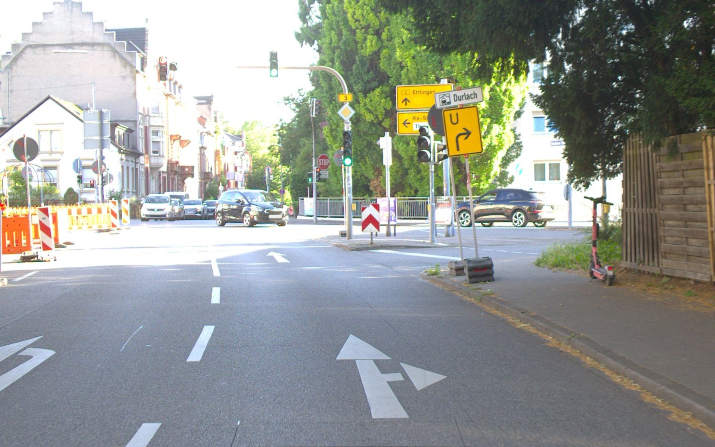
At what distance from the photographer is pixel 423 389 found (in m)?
9.21

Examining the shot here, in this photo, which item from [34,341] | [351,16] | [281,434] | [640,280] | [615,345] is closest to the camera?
[281,434]

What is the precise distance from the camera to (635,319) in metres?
12.6

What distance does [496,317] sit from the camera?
45.7 feet

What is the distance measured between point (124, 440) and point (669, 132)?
10134mm

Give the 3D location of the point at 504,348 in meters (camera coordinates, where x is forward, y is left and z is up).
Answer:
(11.48, -1.34, -1.16)

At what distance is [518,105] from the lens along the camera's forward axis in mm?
64115

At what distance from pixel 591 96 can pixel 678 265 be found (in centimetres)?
305

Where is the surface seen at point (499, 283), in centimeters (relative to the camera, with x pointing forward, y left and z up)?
(1720, -195, -86)

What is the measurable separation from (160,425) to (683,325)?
232 inches

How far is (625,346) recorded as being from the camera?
35.9ft

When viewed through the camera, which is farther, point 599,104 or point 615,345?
point 599,104

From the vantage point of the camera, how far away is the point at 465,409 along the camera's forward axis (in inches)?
331

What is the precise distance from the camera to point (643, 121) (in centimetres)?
1770

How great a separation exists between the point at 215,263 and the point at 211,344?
1142cm

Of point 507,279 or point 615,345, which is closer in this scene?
point 615,345

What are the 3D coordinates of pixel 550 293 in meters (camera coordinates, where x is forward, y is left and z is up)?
(15.70, -2.41, -0.91)

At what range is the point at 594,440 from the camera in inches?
293

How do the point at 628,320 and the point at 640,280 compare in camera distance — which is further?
the point at 640,280

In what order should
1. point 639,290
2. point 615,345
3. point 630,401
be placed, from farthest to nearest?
point 639,290 → point 615,345 → point 630,401

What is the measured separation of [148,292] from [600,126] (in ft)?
22.9

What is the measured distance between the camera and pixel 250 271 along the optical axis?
21058 millimetres

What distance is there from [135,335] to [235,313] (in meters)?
2.30
